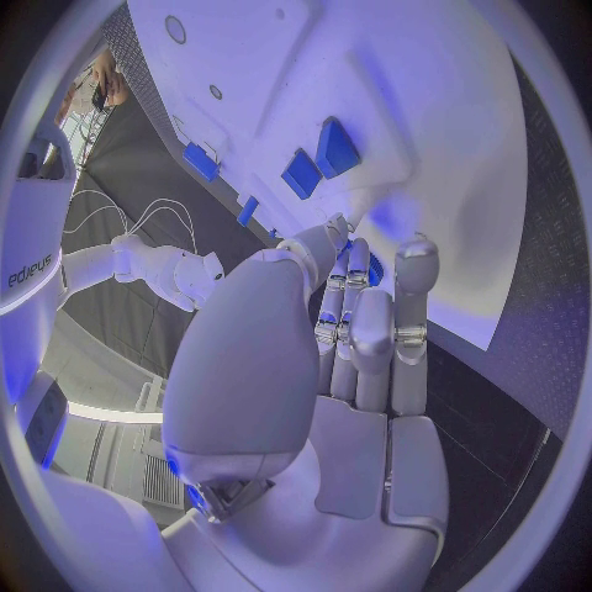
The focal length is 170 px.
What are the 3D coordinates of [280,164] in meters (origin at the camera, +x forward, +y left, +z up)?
(0.134, 0.017, 0.097)

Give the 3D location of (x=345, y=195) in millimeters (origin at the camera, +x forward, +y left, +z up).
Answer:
(117, -36, 62)

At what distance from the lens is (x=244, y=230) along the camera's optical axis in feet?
3.445

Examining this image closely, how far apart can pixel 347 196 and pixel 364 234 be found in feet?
0.122

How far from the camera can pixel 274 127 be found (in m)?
0.097

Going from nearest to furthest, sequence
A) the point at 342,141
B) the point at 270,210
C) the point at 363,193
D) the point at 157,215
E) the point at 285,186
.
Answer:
the point at 342,141 → the point at 363,193 → the point at 285,186 → the point at 270,210 → the point at 157,215

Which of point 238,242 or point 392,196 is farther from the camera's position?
point 238,242

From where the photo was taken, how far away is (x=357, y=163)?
72 millimetres

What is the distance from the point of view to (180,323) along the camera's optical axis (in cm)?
103.7

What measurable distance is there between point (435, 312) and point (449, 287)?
5.1 centimetres

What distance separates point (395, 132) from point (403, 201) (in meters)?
0.039

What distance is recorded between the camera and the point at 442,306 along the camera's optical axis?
12.5 centimetres

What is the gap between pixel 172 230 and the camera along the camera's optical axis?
0.840 meters

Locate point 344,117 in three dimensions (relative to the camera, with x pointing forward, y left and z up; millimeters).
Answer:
(57, -20, 64)

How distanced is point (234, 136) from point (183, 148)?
12.47 inches

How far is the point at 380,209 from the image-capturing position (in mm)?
101

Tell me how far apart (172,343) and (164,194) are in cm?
82.5

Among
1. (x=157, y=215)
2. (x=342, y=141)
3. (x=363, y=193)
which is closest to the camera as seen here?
(x=342, y=141)

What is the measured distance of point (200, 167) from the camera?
21.1cm

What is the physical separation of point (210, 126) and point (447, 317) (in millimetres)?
300

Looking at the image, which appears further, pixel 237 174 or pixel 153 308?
pixel 153 308

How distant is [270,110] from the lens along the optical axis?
0.275 feet

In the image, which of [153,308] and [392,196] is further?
[153,308]
